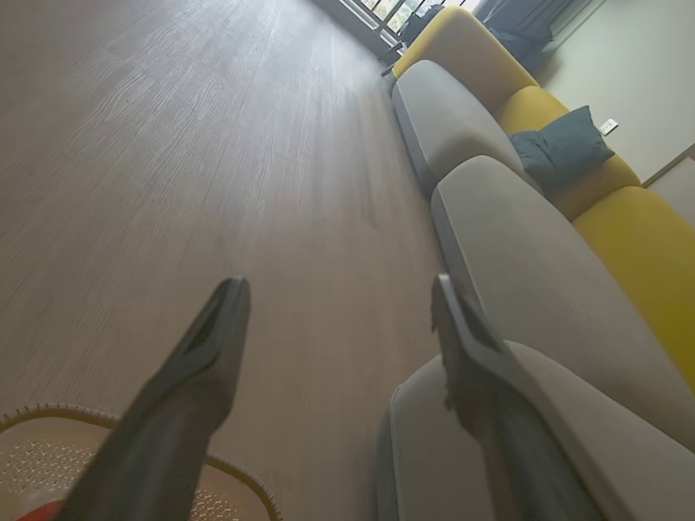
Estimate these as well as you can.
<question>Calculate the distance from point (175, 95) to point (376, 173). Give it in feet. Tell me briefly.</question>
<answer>Somewhere around 2.7 feet.</answer>
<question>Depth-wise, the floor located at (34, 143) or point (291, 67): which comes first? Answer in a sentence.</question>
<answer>The floor located at (34, 143) is closest.</answer>
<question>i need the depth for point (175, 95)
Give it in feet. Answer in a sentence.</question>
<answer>It's roughly 3.8 feet from the lens.</answer>
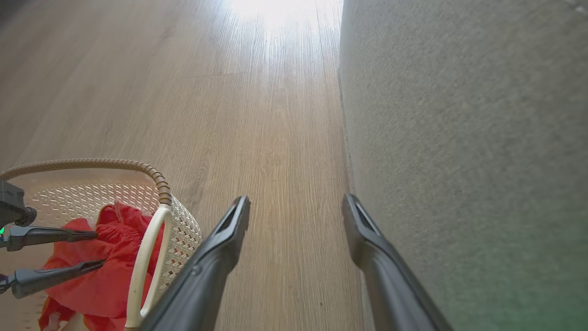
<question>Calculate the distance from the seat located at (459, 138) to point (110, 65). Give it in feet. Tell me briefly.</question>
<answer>Somewhere around 2.9 feet.</answer>
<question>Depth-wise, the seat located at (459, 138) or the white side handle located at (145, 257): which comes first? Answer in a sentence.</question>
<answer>The seat is closest.</answer>
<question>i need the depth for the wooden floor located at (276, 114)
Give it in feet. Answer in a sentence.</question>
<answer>It's roughly 1.6 feet from the lens.</answer>
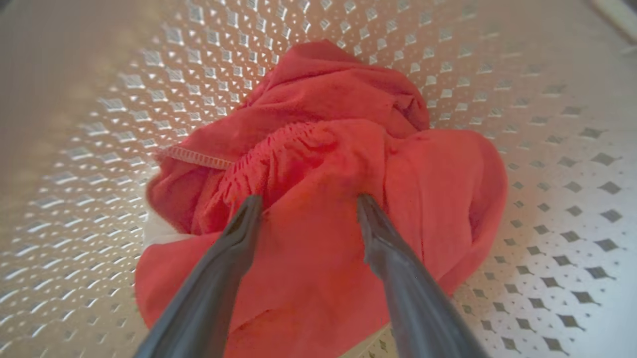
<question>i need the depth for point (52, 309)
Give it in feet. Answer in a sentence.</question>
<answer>It's roughly 0.4 feet from the lens.</answer>
